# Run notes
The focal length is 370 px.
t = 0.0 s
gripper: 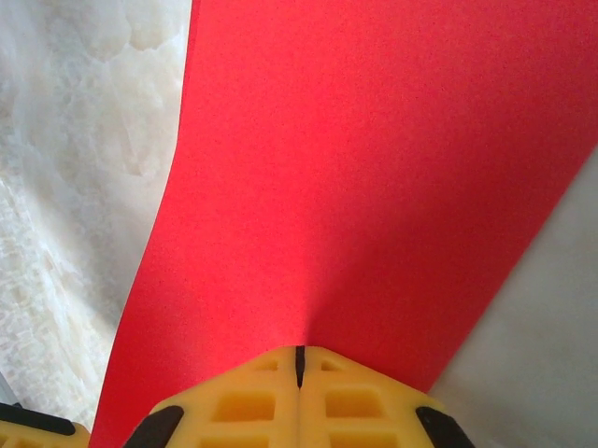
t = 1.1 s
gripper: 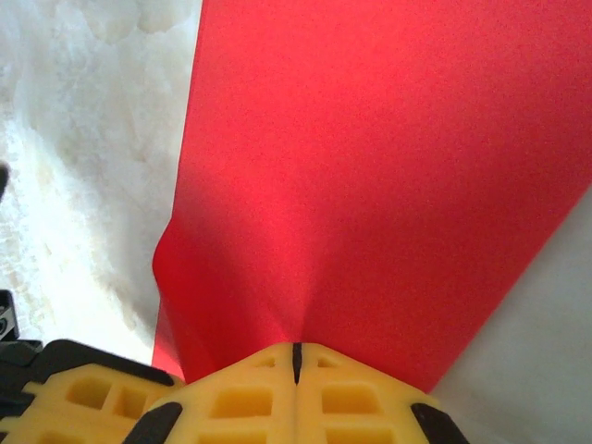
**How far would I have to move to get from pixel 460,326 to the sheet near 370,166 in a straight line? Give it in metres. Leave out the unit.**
0.036

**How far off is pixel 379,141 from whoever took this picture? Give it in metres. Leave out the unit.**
0.072

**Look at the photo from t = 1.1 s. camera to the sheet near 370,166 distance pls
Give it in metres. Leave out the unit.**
0.074

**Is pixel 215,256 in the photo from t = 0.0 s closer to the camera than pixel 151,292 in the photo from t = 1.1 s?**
Yes.

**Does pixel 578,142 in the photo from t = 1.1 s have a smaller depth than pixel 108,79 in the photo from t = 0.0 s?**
Yes.

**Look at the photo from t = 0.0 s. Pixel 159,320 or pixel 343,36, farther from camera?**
pixel 159,320

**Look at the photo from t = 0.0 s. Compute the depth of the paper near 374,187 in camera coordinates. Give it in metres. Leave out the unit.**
0.073

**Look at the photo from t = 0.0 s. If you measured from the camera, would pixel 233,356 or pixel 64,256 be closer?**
pixel 233,356

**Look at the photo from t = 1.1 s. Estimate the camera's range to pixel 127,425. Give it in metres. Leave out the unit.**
0.097

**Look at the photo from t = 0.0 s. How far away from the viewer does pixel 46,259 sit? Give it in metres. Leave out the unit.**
0.237

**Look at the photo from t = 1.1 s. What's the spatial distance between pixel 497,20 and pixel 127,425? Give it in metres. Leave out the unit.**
0.123

